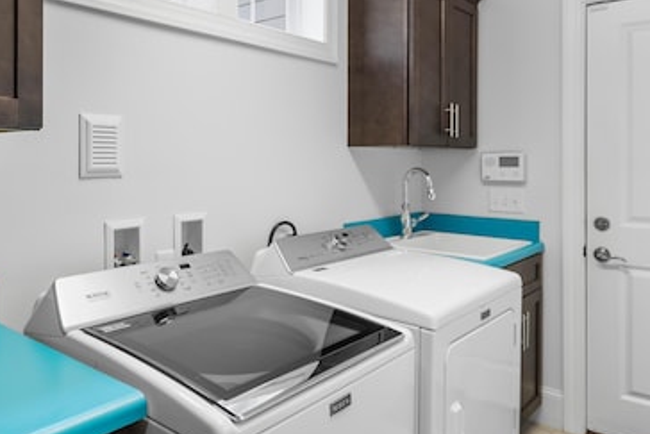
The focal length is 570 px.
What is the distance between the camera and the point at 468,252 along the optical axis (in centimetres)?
285

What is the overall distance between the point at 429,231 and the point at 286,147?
1226 millimetres

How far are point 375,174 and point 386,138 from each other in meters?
0.35

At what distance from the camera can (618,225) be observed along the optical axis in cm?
286

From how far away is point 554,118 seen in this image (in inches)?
116

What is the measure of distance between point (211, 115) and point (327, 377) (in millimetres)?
1079

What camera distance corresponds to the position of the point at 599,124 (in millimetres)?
2857

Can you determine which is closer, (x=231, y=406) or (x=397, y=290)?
(x=231, y=406)

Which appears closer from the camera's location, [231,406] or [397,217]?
[231,406]

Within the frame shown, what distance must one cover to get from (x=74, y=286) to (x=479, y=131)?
2.41 m

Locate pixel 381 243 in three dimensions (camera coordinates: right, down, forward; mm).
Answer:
(215, 104, 2394)

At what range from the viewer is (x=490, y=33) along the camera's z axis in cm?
310

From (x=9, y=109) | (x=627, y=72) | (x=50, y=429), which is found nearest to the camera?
(x=50, y=429)

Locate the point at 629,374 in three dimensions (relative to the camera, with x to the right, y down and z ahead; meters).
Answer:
(1.35, 0.70, 2.90)

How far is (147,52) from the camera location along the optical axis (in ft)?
5.60

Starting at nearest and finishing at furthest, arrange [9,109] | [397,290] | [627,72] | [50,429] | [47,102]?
1. [50,429]
2. [9,109]
3. [47,102]
4. [397,290]
5. [627,72]

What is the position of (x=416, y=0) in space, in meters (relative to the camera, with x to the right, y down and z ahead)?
(0.39, -0.94, 2.52)

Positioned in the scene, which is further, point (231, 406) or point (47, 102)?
point (47, 102)

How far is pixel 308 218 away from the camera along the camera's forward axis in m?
2.44

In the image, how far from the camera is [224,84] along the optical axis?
1.99 meters

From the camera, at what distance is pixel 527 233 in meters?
3.03

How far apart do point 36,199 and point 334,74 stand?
1522mm

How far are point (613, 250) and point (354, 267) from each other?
148 centimetres
